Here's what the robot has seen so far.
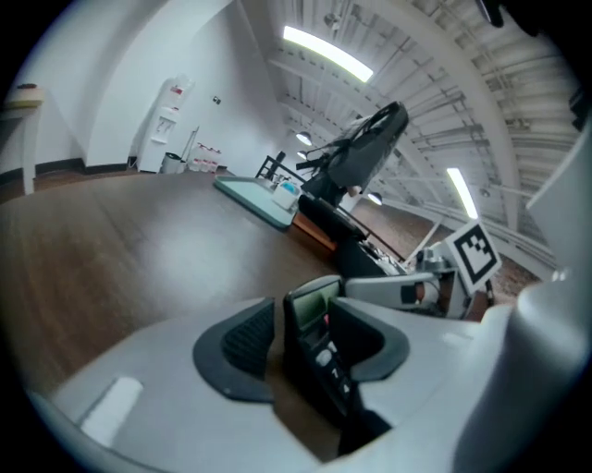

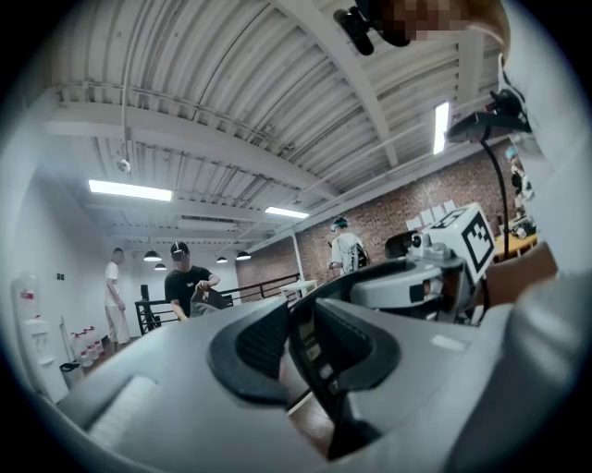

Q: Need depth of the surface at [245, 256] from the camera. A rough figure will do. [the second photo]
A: 4.8m
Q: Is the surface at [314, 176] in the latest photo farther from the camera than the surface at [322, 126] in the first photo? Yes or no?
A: no
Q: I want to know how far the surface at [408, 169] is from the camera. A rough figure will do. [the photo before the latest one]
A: 2.8m
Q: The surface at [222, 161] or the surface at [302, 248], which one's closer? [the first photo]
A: the surface at [302, 248]
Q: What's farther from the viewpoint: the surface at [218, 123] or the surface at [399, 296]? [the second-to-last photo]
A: the surface at [218, 123]
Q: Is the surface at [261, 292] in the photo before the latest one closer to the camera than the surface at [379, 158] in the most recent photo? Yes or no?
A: yes
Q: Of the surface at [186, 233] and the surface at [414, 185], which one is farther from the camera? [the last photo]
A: the surface at [186, 233]
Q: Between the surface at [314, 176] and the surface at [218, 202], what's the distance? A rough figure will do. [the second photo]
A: 2.3m
